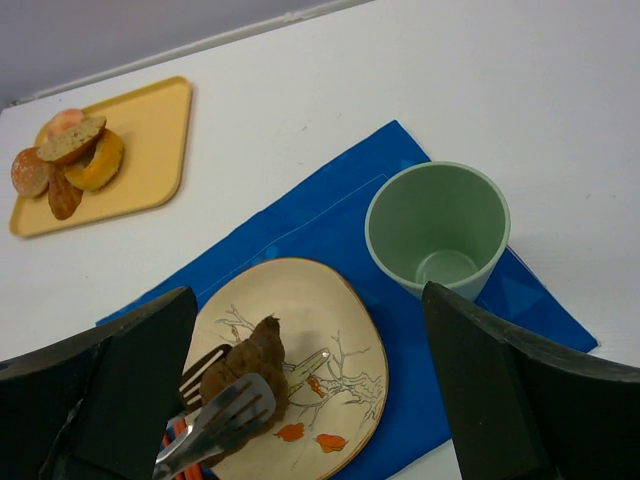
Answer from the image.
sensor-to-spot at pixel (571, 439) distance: 61 mm
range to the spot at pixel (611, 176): 336 mm
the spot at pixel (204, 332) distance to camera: 394 mm
